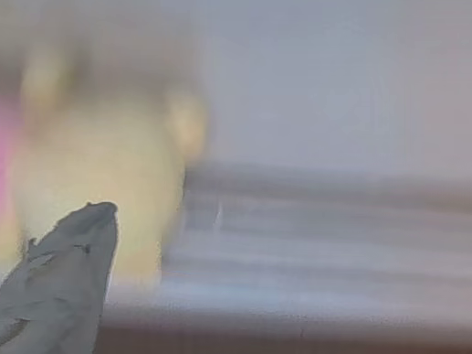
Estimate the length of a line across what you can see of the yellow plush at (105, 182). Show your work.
True span ~ 10.5 cm
Endpoints: (12, 159), (180, 202)
Span in pixels = sqrt((180 - 12)**2 + (202 - 159)**2) = 173 px
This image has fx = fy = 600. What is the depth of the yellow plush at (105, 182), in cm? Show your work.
Depth = focal length * true span / span in pixels = 600 * 10.5 / 173 = 36.4 cm
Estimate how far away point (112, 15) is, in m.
0.450
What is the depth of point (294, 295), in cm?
43.8
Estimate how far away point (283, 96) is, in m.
0.455
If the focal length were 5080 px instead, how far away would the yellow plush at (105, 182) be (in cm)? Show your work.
Depth = focal length * true span / span in pixels = 5080 * 10.5 / 173 = 308.3 cm
